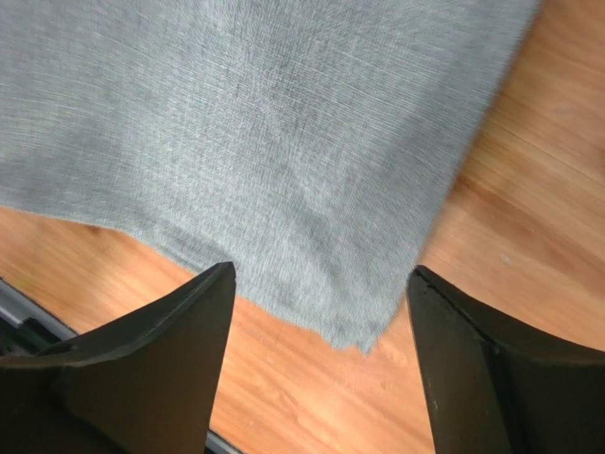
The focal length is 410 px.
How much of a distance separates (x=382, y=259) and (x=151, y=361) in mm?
135

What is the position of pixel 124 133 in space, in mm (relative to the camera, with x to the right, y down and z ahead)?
(-99, -52, 229)

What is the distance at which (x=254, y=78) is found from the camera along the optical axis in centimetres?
18.6

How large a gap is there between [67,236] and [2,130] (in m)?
0.077

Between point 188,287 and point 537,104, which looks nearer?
point 188,287

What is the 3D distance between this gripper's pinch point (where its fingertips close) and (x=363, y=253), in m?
0.057

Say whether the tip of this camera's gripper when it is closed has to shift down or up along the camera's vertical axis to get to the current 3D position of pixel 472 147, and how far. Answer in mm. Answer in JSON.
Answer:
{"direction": "up", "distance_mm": 49}

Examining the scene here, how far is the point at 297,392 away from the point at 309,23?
0.214 meters

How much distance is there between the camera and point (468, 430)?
0.288 feet

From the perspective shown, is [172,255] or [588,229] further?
[172,255]

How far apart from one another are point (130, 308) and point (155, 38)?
0.186m

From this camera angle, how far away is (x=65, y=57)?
0.734 ft

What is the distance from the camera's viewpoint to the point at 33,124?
25.4 cm

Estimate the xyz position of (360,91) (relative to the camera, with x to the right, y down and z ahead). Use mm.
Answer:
(25, -57, 169)

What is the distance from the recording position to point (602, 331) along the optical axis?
0.170 meters

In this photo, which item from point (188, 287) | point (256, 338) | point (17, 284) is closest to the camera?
point (188, 287)

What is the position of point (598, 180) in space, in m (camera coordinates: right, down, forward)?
(0.112, -0.018, 0.148)

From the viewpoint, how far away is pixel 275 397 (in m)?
0.274

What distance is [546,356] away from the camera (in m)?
0.063

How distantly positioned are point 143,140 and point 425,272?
171mm

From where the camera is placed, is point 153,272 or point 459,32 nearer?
point 459,32

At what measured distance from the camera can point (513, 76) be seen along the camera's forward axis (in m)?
0.145

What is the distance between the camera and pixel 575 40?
0.134 meters

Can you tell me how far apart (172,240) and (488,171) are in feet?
0.588

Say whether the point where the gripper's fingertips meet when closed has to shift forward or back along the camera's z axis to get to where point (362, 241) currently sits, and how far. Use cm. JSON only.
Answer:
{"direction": "forward", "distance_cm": 4.9}

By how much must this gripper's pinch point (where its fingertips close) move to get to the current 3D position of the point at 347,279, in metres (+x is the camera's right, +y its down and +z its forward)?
(0.017, 0.010, 0.061)

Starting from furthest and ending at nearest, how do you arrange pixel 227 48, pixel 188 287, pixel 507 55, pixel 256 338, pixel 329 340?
pixel 256 338 → pixel 329 340 → pixel 227 48 → pixel 507 55 → pixel 188 287
